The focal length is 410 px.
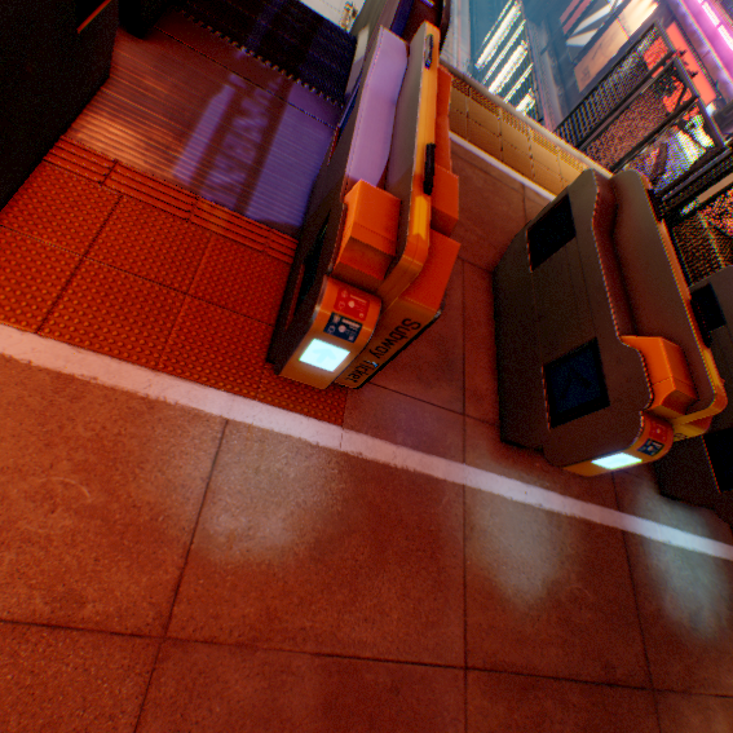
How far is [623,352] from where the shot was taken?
2.32 m

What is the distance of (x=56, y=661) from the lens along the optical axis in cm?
145

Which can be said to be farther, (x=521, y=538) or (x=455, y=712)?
(x=521, y=538)

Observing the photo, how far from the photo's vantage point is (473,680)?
212cm

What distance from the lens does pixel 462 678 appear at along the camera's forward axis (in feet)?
6.89

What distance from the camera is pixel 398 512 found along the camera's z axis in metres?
2.35

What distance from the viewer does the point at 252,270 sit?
2621 mm

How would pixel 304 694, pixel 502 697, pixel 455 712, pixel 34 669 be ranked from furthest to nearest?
pixel 502 697 → pixel 455 712 → pixel 304 694 → pixel 34 669

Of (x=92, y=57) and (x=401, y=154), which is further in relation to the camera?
(x=92, y=57)

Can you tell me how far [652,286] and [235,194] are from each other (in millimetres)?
2700

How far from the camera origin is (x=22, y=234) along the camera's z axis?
2.07 meters

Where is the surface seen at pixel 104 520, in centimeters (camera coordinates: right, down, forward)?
(-112, 65, 171)

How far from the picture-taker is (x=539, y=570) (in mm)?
2626

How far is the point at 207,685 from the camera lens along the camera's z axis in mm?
1618

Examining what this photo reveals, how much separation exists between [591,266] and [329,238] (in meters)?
1.91

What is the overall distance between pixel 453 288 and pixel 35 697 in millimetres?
3348

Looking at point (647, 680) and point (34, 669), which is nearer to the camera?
point (34, 669)

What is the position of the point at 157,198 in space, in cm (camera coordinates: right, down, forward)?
(-127, -101, 252)

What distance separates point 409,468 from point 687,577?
102 inches

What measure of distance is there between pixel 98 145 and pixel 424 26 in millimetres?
2011

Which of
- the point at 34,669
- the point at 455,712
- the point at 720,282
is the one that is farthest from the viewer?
the point at 720,282

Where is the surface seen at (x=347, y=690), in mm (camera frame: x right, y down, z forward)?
(-90, 1492, 1836)

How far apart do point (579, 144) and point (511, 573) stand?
8.63 meters
